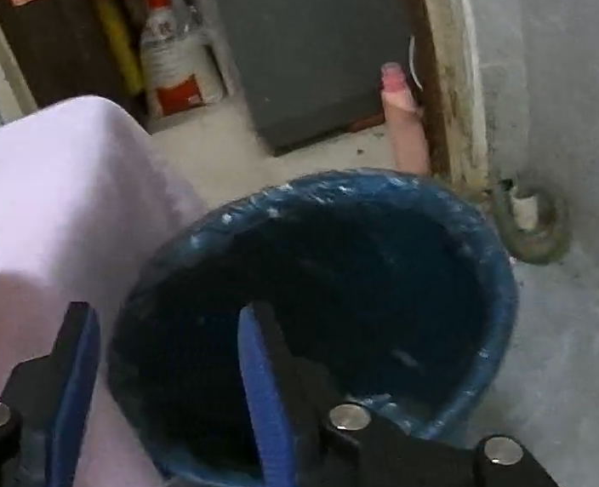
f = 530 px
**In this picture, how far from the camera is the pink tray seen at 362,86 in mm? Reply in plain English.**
I can't find the pink tray in this picture.

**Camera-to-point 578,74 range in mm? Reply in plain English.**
654mm.

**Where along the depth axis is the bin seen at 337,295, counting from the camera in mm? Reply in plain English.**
Approximately 484mm.

